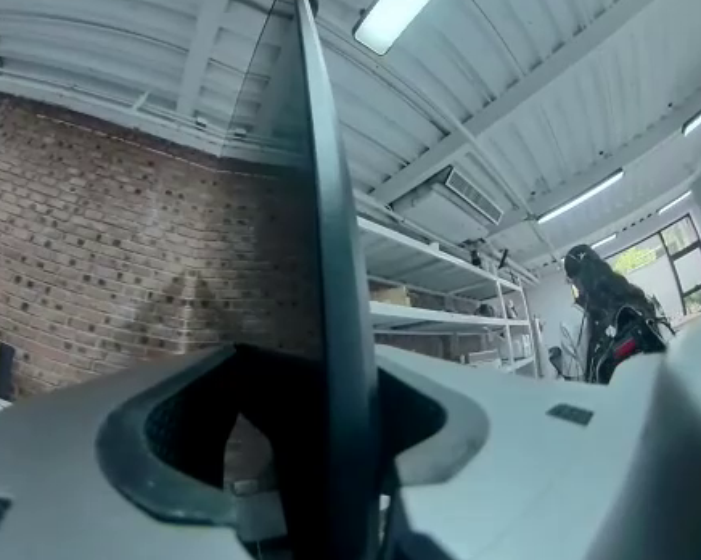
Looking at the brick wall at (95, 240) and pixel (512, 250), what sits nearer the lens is the brick wall at (95, 240).
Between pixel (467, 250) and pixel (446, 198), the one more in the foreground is pixel (446, 198).
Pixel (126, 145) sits 96 cm from the camera.
